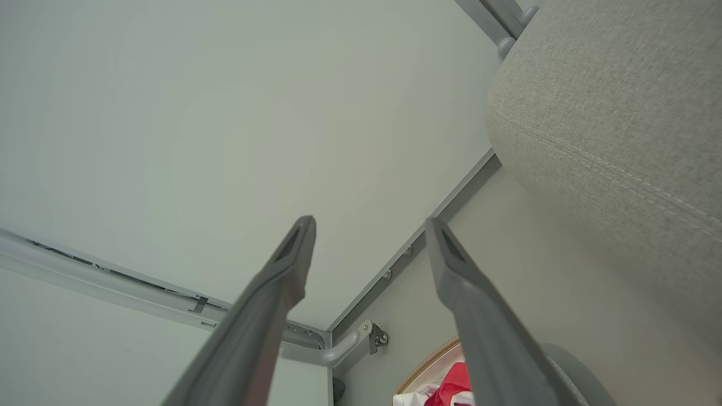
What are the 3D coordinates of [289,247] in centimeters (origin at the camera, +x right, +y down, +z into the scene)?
(-2.4, 1.6, 9.4)

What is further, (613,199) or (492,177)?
(492,177)

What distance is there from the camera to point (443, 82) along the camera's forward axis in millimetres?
592

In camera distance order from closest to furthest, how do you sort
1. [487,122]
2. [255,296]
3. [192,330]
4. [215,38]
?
[255,296], [487,122], [215,38], [192,330]

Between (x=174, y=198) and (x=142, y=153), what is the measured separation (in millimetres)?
119

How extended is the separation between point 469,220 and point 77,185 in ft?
3.066

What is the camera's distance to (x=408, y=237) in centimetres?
79.2

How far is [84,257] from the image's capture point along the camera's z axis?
0.679m

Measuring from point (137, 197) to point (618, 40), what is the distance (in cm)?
83.7

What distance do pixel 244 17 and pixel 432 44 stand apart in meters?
0.364

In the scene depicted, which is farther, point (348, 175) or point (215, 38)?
point (348, 175)

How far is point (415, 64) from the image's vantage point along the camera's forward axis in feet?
1.870

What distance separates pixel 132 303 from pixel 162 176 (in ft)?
1.040

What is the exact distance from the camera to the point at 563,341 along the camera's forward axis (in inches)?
17.31

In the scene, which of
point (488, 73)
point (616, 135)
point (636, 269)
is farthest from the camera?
point (488, 73)

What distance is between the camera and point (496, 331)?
0.064 m

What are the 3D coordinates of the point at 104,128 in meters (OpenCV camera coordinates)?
(-0.520, -0.149, 0.543)

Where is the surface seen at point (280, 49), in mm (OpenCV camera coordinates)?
(-155, -296, 529)

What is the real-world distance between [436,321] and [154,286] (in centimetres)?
76.7

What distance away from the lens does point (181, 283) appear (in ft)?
2.533

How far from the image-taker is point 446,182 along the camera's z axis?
2.351 ft

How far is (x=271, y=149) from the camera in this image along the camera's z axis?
2.042 feet

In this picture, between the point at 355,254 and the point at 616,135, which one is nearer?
the point at 616,135
